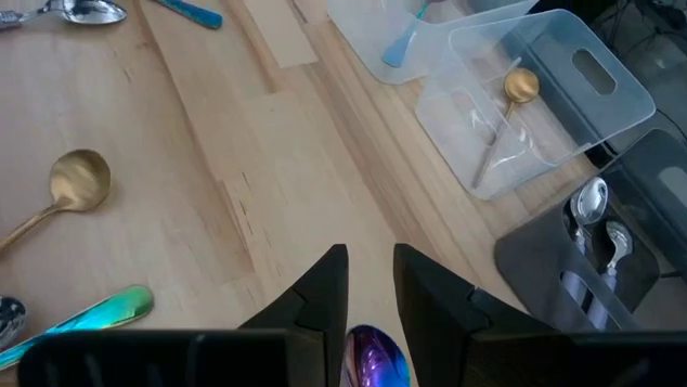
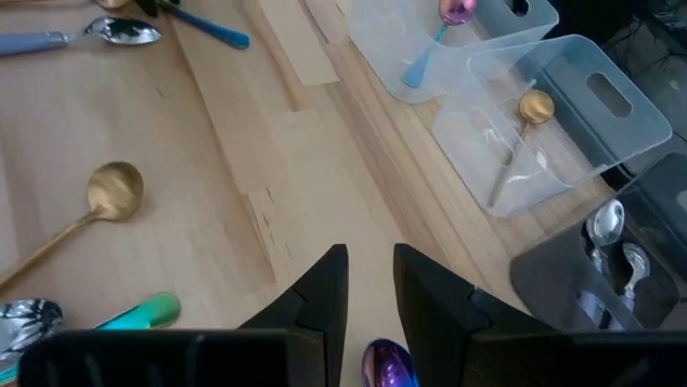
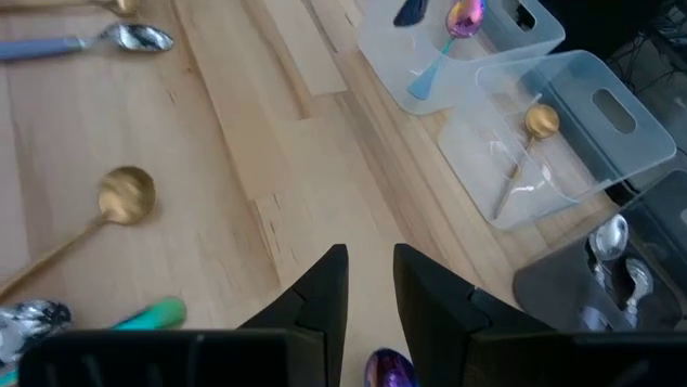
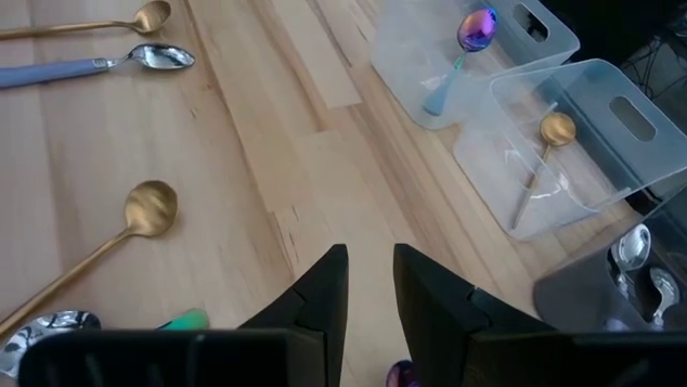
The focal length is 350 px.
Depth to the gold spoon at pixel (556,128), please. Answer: approx. 397 mm
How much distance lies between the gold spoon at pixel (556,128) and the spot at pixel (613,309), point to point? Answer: approx. 230 mm
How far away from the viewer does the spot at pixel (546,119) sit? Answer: approx. 404 mm
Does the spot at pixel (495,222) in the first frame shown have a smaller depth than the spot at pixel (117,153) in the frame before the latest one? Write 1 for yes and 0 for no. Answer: 0
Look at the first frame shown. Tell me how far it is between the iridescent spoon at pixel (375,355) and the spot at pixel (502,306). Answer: approx. 160 mm
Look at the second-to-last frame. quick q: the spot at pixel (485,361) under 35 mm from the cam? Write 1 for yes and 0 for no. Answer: 0
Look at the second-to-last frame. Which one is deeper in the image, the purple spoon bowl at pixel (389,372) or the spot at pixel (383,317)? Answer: the spot at pixel (383,317)
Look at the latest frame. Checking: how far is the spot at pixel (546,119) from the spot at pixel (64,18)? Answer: approx. 504 mm
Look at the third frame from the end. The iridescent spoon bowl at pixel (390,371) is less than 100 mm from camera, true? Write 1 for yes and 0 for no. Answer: 0
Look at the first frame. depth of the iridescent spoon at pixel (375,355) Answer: approx. 208 mm
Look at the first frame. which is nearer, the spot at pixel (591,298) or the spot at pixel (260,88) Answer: the spot at pixel (591,298)
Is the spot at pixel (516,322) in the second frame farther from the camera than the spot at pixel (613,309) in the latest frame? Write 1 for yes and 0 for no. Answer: 0
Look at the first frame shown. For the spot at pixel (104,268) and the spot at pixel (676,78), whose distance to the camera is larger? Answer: the spot at pixel (676,78)
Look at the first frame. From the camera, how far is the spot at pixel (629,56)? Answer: approx. 2231 mm
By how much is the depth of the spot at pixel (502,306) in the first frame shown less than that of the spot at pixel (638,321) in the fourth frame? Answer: 154 mm
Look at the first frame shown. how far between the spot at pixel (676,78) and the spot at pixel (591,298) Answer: approx. 2687 mm
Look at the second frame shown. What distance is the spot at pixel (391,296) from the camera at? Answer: approx. 265 mm
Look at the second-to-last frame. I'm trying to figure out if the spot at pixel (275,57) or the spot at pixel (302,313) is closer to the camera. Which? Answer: the spot at pixel (302,313)
